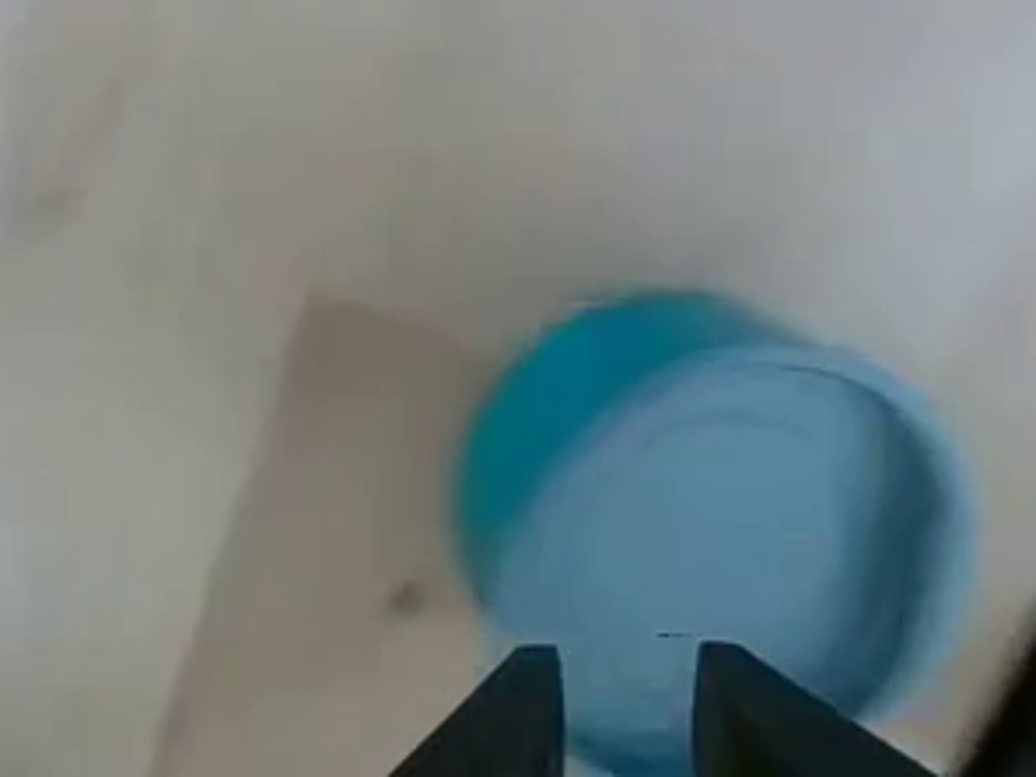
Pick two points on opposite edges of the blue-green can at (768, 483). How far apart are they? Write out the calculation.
Physical size ≈ 5.8 cm
Edge pixels: (514, 639), (911, 396)
Size in pixels = √((911 − 514)² + (639 − 396)²) = 465 px
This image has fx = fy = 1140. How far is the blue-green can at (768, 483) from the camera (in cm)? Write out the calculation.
Depth = focal length × physical size / size in pixels = 1140 × 5.8 / 465 = 14.2 cm
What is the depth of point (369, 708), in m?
0.18
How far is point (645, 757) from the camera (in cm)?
15.7
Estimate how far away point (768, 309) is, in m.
0.17
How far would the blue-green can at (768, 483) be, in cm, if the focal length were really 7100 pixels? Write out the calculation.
Depth = focal length × physical size / size in pixels = 7100 × 5.8 / 465 = 88.6 cm
